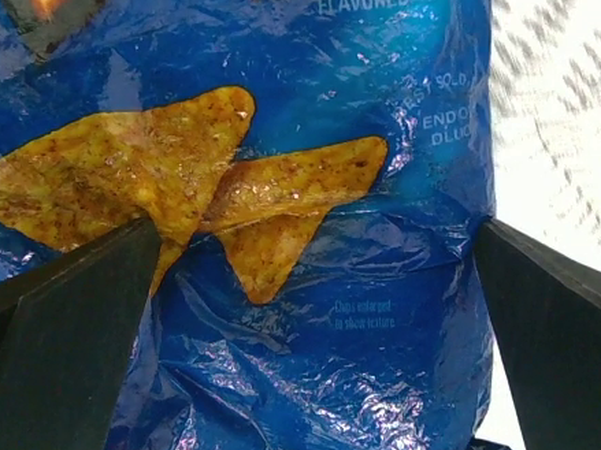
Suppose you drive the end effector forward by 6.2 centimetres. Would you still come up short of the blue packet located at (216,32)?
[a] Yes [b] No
b
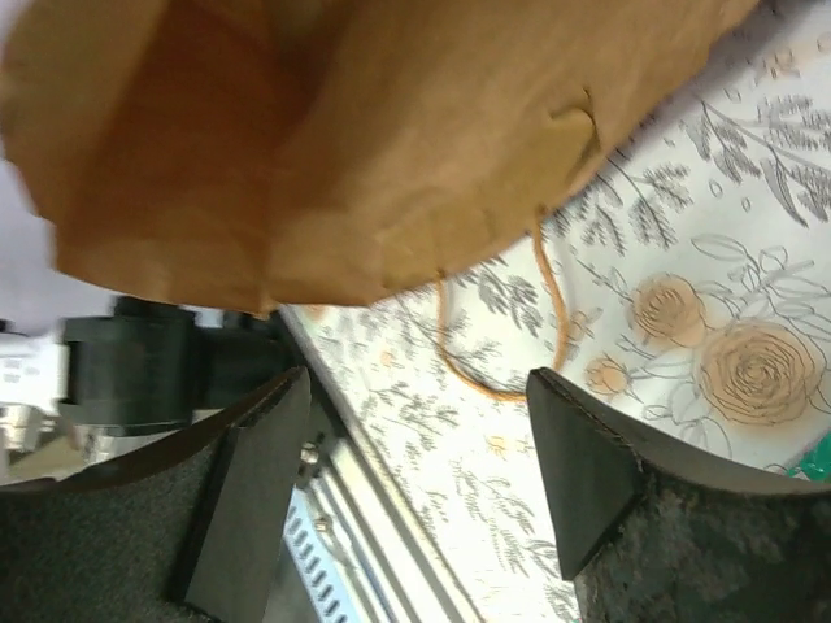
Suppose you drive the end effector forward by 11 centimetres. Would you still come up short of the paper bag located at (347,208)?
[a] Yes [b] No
a
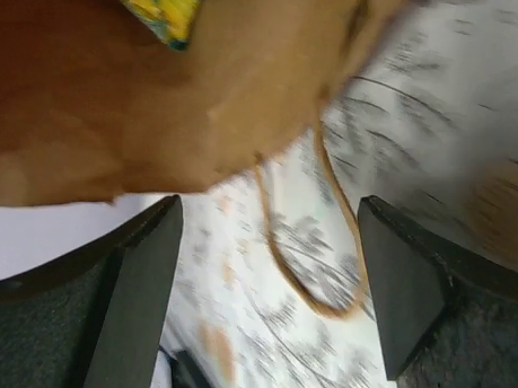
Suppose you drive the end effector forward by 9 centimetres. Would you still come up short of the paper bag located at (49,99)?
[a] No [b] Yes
b
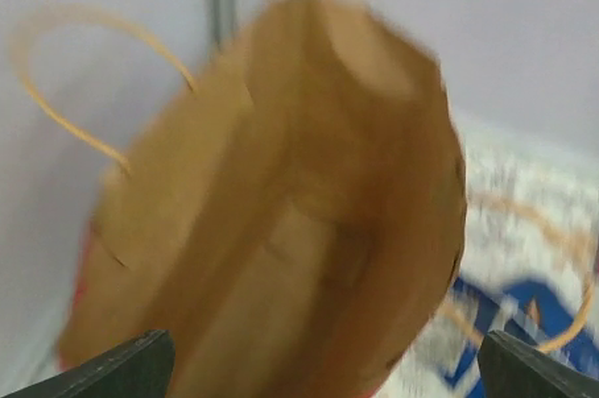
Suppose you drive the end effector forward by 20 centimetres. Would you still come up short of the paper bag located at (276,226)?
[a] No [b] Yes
b
